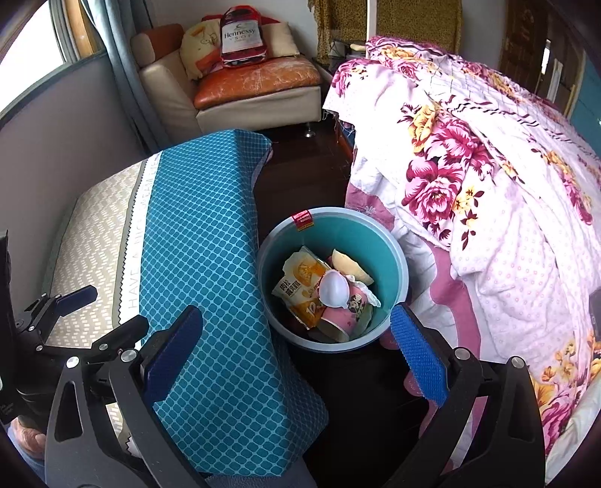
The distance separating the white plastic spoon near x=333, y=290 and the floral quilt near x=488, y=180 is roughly 30.1 centimetres.
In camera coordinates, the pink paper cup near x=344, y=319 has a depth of 35.4 centimetres.
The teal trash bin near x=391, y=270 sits 35.5 centimetres from the camera.
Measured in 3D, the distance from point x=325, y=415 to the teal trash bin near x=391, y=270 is 25.4 centimetres.
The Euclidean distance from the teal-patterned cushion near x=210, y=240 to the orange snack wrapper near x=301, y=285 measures 16.4 centimetres.
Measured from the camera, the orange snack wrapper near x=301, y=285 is 38.1 centimetres away.
